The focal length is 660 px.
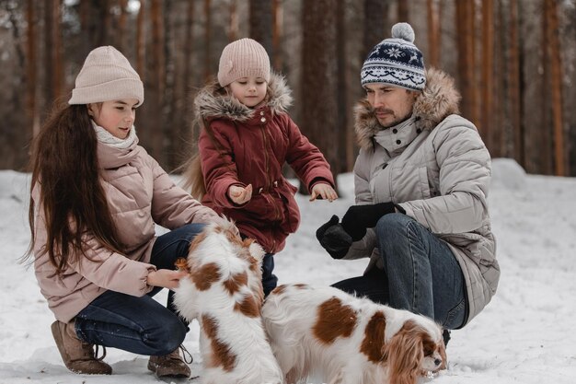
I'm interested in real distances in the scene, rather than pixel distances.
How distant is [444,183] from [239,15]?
25.8 m

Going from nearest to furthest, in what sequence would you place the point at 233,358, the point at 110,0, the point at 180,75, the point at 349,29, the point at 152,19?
the point at 233,358
the point at 110,0
the point at 152,19
the point at 349,29
the point at 180,75

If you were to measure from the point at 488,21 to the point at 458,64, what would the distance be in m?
3.93

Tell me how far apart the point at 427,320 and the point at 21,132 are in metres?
26.6

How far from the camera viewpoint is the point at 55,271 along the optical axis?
10.6ft

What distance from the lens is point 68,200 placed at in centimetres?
324

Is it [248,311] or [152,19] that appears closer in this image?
[248,311]

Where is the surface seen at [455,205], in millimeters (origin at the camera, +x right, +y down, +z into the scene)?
(846, 70, 3328)

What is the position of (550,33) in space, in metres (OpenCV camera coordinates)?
(7.80, -4.70, 19.61)

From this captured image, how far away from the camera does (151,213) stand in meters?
3.72

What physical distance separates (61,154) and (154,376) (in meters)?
1.23

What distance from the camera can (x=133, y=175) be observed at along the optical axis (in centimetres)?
344

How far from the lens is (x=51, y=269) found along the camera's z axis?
3.26 metres

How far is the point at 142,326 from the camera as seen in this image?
3213mm

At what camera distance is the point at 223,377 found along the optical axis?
2.74 meters

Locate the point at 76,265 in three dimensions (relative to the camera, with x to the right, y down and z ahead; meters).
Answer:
(-1.01, 0.35, 3.17)

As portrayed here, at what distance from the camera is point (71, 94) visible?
11.5ft

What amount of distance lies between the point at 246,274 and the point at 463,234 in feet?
4.25

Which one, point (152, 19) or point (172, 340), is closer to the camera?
point (172, 340)

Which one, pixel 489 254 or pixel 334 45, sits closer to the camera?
pixel 489 254

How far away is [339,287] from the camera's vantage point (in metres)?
3.67

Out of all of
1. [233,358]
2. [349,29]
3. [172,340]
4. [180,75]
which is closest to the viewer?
[233,358]

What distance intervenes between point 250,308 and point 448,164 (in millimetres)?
1334
